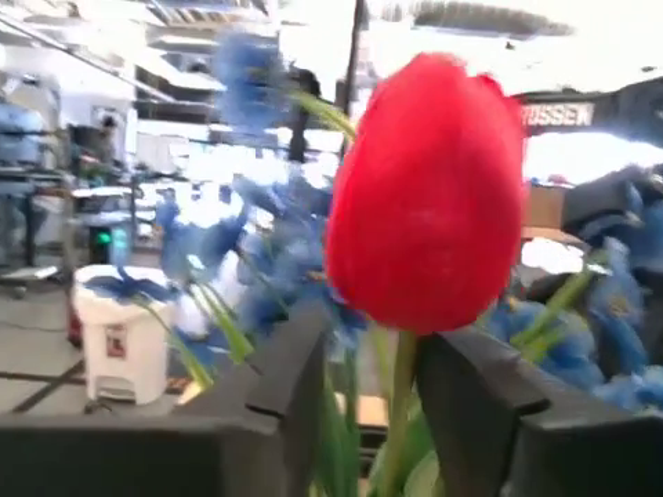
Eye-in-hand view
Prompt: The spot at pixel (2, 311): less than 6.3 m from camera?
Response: yes

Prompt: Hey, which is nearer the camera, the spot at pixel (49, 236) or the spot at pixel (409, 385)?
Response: the spot at pixel (409, 385)

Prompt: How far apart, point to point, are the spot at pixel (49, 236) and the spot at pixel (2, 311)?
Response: approximately 0.87 m

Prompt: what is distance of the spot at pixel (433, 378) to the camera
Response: approximately 0.09 m

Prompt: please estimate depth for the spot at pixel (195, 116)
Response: approximately 4.59 m

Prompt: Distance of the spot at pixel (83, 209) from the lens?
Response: approximately 3.86 m

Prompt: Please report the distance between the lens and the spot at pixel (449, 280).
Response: approximately 0.07 m

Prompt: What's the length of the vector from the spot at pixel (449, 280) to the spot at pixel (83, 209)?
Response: approximately 4.38 m

